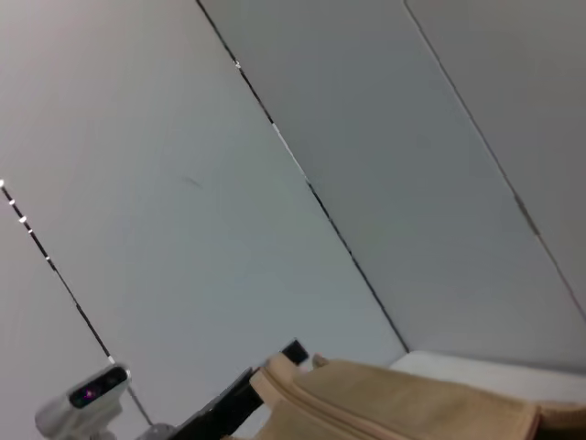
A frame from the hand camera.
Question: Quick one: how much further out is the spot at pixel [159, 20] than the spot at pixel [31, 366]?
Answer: 5.1 inches

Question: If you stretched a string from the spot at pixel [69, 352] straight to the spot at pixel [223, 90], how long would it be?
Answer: 18.6 inches

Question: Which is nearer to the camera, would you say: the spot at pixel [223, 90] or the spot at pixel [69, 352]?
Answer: the spot at pixel [69, 352]

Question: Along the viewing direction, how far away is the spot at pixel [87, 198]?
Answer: 33.0 inches

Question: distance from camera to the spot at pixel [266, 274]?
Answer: 35.8 inches

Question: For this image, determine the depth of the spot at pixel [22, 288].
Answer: 31.2 inches

